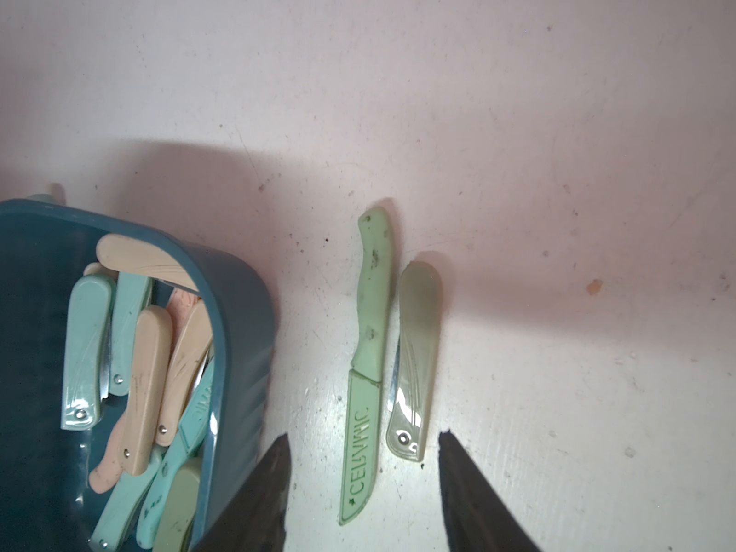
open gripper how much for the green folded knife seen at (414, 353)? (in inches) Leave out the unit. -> 0.8
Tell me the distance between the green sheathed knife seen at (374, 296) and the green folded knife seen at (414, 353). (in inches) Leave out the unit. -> 1.4
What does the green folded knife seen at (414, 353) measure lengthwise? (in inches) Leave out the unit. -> 3.9
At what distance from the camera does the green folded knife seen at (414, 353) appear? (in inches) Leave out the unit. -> 6.4
